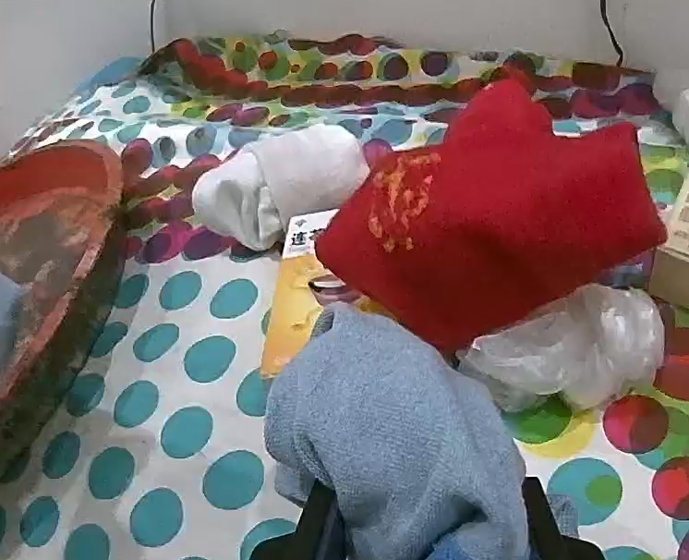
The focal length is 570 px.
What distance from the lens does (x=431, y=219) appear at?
0.155m

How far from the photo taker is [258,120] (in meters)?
0.398

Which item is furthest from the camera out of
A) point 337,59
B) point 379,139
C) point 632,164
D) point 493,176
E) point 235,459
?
point 337,59

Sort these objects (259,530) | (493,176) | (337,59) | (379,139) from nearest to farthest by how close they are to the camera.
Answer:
1. (493,176)
2. (259,530)
3. (379,139)
4. (337,59)

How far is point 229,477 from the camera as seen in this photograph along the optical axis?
202 mm

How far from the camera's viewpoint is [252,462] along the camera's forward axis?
0.670 ft

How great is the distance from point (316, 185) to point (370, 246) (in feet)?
0.330

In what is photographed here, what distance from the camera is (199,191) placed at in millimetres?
269

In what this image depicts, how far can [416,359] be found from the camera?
0.104m

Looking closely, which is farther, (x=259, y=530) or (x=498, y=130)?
(x=498, y=130)

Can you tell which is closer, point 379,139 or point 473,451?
point 473,451

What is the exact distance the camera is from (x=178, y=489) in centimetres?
20.4

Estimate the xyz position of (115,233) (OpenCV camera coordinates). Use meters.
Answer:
(-0.127, -0.028, 0.297)

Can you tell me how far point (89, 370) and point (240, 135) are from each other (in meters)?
0.182

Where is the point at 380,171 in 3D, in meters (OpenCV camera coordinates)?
(0.011, -0.035, 0.179)

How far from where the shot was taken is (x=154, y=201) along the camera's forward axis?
35.8 centimetres

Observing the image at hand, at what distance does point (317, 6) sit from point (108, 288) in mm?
272

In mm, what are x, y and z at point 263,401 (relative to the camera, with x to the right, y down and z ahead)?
(-33, 48, 223)

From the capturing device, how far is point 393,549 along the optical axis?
8.7 cm

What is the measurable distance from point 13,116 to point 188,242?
2.195 feet

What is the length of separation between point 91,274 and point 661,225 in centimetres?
24.2

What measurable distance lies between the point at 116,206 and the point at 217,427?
14.3cm

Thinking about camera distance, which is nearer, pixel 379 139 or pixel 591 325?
pixel 591 325
